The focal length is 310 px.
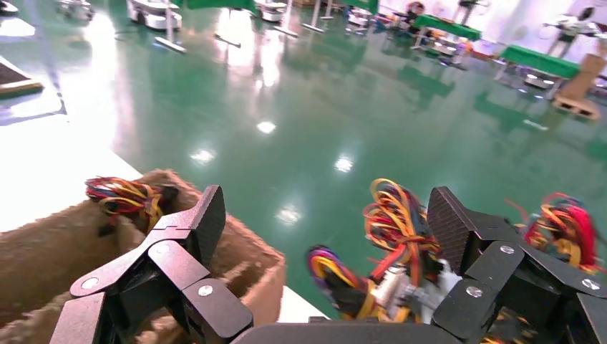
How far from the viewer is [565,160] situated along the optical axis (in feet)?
9.784

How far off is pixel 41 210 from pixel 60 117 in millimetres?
1085

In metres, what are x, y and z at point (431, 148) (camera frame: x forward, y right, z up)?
(2.740, 1.110, 0.237)

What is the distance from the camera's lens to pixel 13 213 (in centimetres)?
69.1

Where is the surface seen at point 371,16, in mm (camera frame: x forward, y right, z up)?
(6280, 1322, 3223)

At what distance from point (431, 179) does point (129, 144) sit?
2.161 meters

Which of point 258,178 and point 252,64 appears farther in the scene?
point 252,64

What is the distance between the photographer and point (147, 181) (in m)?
0.478

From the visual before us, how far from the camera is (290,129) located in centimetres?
255.9

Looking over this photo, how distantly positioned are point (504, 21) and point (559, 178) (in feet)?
12.435

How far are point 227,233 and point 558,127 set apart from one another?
14.551ft

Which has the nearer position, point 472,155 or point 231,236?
point 231,236

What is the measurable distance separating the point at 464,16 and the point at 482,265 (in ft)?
22.168

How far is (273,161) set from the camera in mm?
2189

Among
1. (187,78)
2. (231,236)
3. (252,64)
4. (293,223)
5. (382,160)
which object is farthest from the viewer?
(252,64)

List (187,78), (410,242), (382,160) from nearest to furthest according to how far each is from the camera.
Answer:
(410,242) < (382,160) < (187,78)

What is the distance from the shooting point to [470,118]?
3406mm

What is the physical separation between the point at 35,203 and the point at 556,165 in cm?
367.8

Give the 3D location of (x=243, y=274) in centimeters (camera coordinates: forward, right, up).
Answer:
(41.9, -8.4, -13.3)

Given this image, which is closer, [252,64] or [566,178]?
[566,178]

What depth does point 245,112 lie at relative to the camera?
265.6cm

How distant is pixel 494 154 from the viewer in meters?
2.860

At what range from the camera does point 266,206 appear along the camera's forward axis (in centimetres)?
184.4
